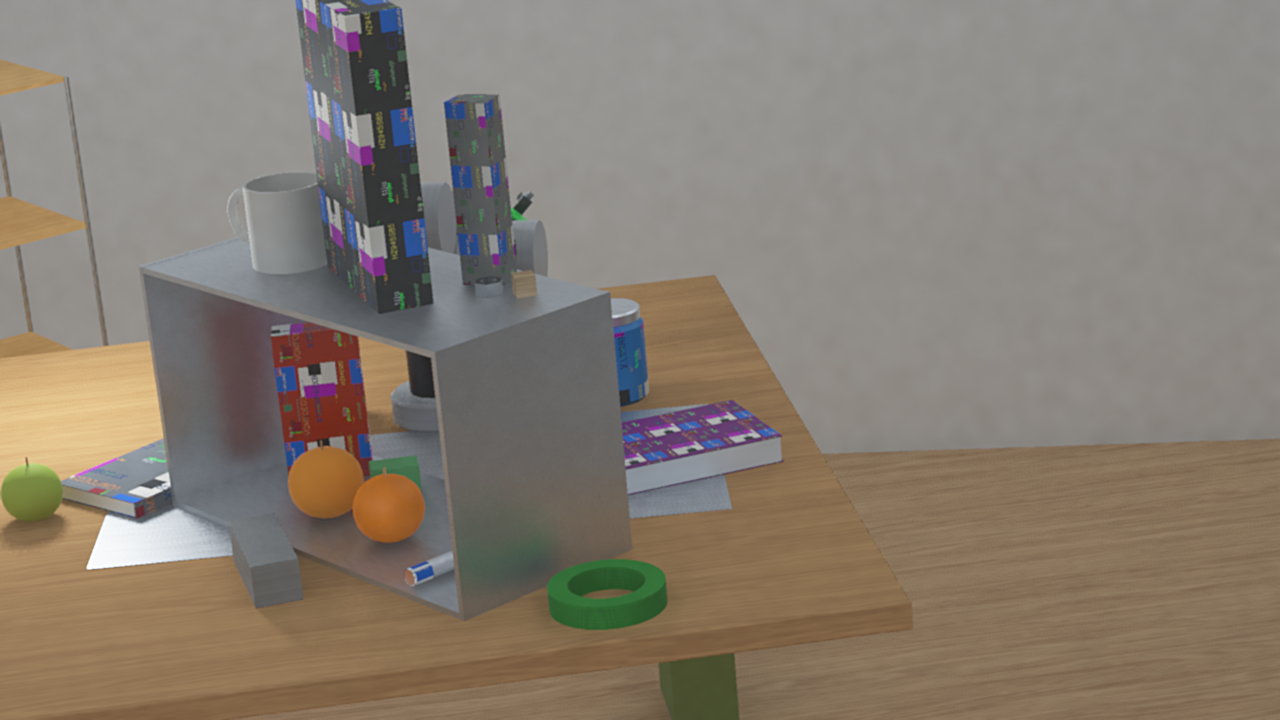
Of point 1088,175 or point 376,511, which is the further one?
point 1088,175

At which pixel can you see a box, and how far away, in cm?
(366, 150), 261.0 cm

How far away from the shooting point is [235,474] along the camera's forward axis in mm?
3021

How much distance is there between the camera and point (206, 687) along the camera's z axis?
8.278 feet

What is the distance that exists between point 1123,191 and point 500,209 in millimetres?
2910

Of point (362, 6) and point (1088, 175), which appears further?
point (1088, 175)

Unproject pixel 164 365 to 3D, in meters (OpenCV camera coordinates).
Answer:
(-0.511, 0.006, 2.931)

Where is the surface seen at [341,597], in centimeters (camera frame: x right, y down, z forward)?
(-29.6, 23.5, 270.0)

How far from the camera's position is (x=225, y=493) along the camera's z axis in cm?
298.3

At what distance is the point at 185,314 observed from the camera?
2937mm

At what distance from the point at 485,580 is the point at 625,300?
0.64 meters

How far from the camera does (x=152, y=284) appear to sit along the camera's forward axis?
9.519ft

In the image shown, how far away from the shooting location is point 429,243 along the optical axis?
3010mm

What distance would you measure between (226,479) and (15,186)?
2.82m

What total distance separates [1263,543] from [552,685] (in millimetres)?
1360

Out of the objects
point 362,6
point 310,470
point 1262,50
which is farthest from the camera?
point 1262,50

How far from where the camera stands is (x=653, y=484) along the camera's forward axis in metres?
2.91

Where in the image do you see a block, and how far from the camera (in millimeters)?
[265,560], 2689 millimeters

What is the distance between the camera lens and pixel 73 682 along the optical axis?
2557 millimetres
